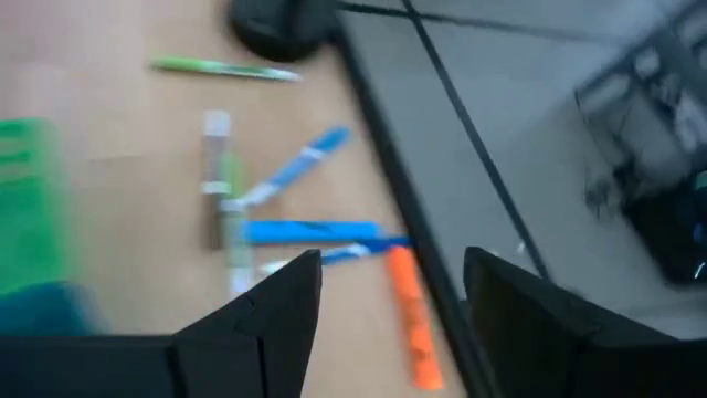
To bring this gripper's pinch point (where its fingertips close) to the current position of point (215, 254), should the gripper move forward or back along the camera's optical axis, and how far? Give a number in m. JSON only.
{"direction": "forward", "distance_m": 0.176}

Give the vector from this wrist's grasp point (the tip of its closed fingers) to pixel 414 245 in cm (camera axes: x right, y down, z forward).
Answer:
(4.7, 2.5, 24.0)

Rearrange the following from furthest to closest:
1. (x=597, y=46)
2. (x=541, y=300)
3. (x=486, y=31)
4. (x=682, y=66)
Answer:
(x=597, y=46) > (x=486, y=31) > (x=682, y=66) > (x=541, y=300)

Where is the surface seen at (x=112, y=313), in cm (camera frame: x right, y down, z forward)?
(-16.8, 7.7, 24.4)

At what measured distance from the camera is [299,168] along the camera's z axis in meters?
0.34

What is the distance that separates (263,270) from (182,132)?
0.475 ft

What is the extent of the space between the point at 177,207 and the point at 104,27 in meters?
0.20

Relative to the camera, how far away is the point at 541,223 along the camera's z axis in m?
1.71

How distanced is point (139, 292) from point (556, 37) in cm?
305.2

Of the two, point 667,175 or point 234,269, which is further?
point 667,175

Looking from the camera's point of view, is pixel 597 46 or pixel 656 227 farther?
pixel 597 46

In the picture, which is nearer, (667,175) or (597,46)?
(667,175)

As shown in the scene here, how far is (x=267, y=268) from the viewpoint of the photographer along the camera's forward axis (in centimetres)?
29.5

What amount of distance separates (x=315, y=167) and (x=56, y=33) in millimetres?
257

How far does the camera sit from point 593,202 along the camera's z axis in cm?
192.0

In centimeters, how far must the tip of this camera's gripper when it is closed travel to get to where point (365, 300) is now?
21.4

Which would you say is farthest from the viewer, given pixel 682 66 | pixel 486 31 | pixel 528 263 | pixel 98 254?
pixel 486 31

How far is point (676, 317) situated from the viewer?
176.1 centimetres

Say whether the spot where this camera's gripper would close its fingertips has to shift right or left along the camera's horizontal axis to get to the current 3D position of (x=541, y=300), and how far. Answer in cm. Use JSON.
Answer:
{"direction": "right", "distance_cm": 2.7}

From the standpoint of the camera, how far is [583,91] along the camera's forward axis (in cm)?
226.3

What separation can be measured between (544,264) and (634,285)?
0.57 metres

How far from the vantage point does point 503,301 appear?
82 mm

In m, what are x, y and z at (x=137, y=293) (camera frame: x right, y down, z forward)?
(-0.156, 0.066, 0.255)

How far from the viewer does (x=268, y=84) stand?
0.38 metres

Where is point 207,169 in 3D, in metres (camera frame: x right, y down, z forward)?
(-0.130, -0.028, 0.313)

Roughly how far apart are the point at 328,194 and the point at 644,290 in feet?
6.84

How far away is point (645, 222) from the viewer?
1950 millimetres
